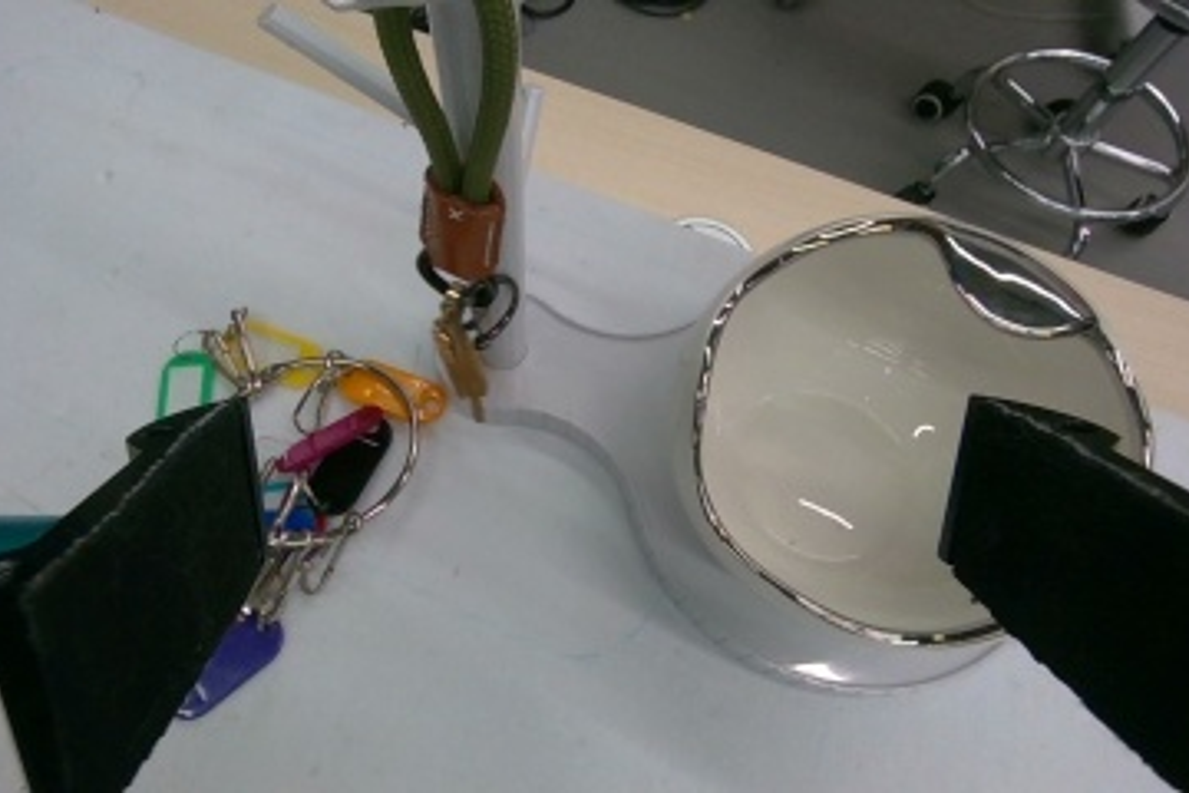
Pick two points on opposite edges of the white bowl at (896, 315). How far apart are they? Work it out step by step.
Actual span ≈ 15.7 cm
Opposite edges: (722, 636), (1032, 259)
Span in the image = √((1032 - 722)² + (636 - 259)²) = 488 px
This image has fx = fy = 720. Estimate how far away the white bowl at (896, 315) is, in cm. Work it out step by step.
Distance = focal length · actual span / span in the image = 720 · 15.7 / 488 = 23.2 cm
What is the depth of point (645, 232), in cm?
33.8
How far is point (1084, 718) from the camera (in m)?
0.26
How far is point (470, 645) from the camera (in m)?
0.27
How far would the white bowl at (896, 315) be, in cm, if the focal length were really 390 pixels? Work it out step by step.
Distance = focal length · actual span / span in the image = 390 · 15.7 / 488 = 12.5 cm
